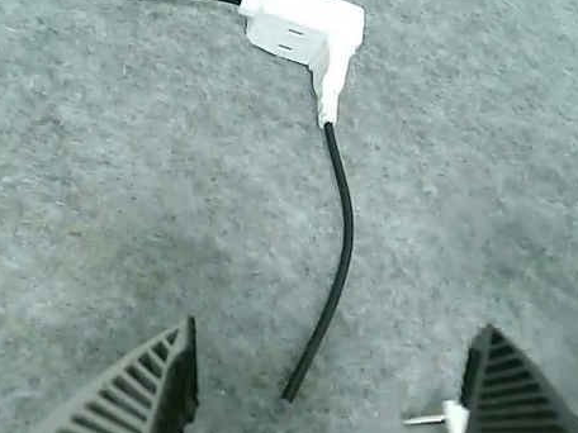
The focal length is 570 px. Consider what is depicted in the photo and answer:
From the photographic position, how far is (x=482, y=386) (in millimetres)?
110

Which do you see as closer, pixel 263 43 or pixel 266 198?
pixel 266 198

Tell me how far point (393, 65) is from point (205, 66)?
11.1 cm

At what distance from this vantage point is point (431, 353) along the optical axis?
0.232 meters

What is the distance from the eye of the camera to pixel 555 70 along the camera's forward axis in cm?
38.7

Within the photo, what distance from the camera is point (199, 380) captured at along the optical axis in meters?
0.186

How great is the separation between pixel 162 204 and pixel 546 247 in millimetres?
196

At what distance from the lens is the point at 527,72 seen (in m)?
0.370

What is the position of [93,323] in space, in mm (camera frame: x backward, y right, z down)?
(-179, -63, 34)

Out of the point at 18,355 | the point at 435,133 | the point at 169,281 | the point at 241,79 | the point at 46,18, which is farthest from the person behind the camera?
the point at 435,133

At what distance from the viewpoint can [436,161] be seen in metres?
0.290

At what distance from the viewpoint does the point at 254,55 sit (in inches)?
10.73

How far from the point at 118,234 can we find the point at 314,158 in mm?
98

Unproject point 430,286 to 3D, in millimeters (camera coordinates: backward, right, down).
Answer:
(-249, 61, 30)

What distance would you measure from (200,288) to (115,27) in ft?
0.404

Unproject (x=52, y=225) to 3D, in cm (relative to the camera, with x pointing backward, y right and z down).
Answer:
(-18.9, -8.0, 0.3)

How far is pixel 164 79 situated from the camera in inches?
9.53

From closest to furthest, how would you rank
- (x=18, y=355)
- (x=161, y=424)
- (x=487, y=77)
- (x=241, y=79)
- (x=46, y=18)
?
(x=161, y=424)
(x=18, y=355)
(x=46, y=18)
(x=241, y=79)
(x=487, y=77)

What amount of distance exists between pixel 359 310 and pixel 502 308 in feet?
0.249

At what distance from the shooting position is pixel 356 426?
203 mm

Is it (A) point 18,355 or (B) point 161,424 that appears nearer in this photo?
(B) point 161,424

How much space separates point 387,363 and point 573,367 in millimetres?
99

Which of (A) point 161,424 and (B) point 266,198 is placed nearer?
(A) point 161,424
